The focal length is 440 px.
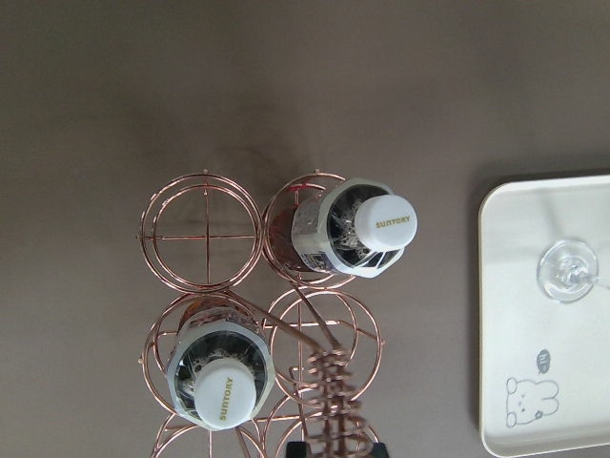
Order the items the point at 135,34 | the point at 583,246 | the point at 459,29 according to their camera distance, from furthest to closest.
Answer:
the point at 583,246, the point at 459,29, the point at 135,34

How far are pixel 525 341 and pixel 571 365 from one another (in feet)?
0.216

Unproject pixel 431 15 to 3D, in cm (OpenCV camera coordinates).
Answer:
(12.5, -21.4, 43.9)

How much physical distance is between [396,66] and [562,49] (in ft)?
0.581

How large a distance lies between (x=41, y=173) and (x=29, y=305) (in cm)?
13.2

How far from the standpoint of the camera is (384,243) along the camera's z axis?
26.5cm

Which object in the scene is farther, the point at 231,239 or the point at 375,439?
the point at 375,439

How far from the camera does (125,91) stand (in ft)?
1.383

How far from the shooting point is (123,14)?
1.353ft

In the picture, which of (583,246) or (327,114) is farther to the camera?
(583,246)

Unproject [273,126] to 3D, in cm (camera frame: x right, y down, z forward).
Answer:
(-3.2, -10.4, 43.8)

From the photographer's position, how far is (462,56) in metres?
0.447

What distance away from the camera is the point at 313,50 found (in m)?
0.432

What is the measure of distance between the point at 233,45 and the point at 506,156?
0.300 meters

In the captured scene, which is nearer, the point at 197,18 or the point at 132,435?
the point at 197,18

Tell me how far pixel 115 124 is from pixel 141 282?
15.6 centimetres

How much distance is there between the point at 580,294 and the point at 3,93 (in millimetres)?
624

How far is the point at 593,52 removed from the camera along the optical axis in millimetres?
458

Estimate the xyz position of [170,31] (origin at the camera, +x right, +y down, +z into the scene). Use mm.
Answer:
(-128, -188, 418)

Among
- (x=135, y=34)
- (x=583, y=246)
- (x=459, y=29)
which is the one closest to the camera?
(x=135, y=34)

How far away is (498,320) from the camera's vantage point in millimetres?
485

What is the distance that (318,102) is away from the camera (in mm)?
440

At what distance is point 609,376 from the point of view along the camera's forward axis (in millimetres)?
508
